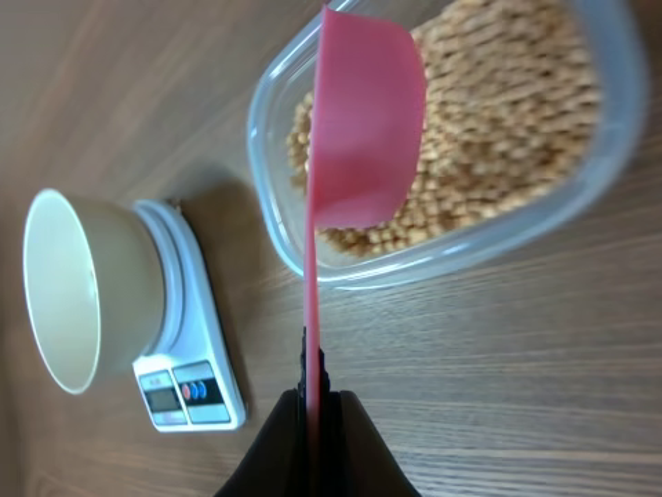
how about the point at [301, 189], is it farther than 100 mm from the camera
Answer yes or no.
yes
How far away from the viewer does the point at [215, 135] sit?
369 mm
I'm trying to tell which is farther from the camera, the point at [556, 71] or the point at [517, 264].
the point at [517, 264]
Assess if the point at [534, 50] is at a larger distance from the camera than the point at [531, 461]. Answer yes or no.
no
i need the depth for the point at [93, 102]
522 mm
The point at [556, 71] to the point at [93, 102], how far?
521 mm
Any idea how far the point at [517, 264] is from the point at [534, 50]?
97 mm
